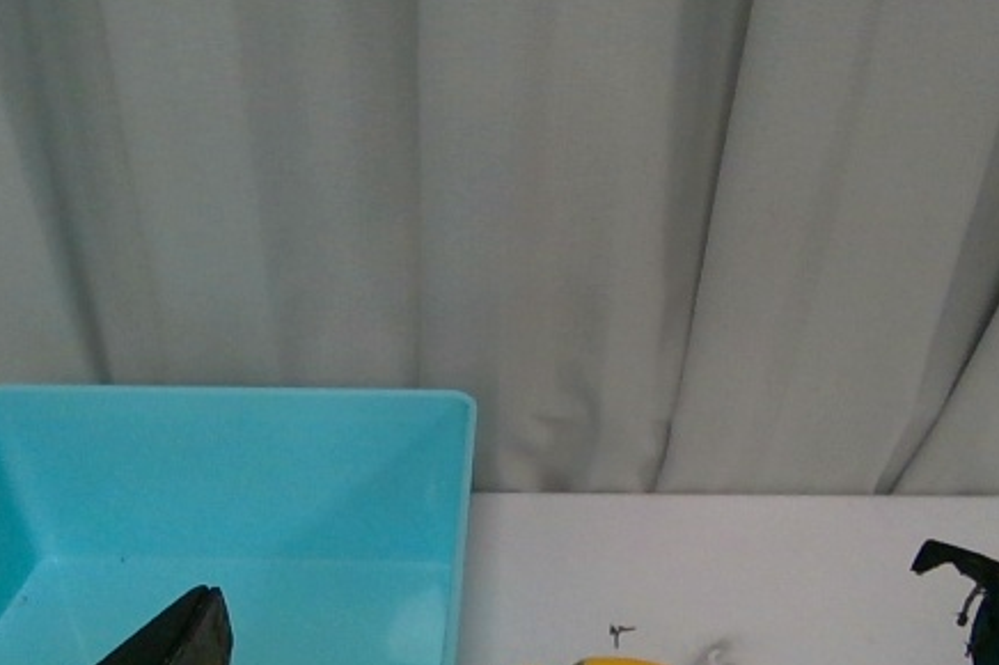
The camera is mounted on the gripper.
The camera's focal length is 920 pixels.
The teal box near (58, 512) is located 43.9 cm from the end effector's fingertips.
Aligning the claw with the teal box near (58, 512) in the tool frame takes 23.6 cm left and 21.6 cm down.
